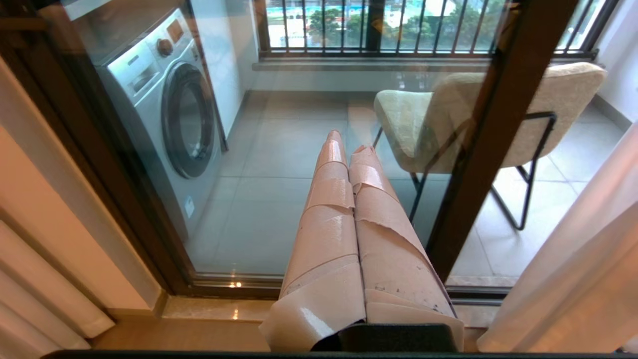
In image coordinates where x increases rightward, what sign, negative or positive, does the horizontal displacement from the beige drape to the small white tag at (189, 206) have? Negative
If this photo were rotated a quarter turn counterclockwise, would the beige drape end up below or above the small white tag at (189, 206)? Above
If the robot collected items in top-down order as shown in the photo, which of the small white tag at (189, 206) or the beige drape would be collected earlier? The small white tag
